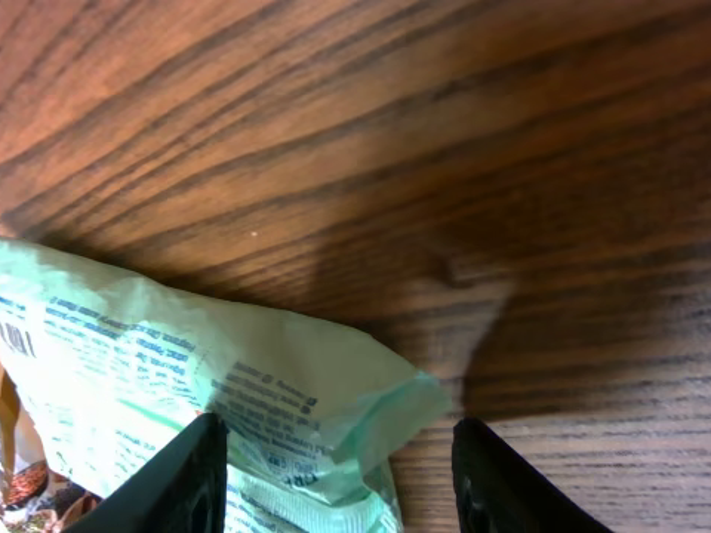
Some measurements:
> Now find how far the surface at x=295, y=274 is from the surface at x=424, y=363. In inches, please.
1.3 in.
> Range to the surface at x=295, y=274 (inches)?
4.0 in.
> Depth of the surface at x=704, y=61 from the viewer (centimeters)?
6.3 cm.
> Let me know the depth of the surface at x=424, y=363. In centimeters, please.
10.0 cm.
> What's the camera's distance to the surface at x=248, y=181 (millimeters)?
97 mm.
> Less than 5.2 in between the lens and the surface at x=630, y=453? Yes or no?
Yes.
